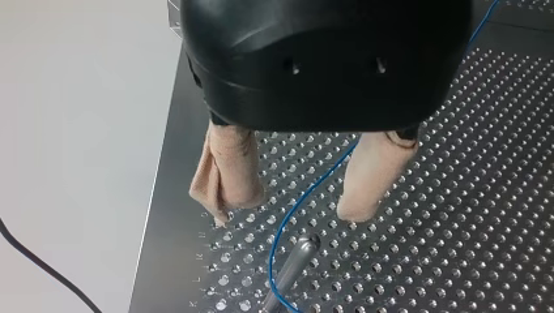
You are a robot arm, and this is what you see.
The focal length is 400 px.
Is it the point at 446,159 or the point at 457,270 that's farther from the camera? the point at 446,159
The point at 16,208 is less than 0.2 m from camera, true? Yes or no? no
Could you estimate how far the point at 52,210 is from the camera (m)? 0.366 m
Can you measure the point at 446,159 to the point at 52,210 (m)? 0.410 m
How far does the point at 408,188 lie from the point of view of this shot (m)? 0.427 m
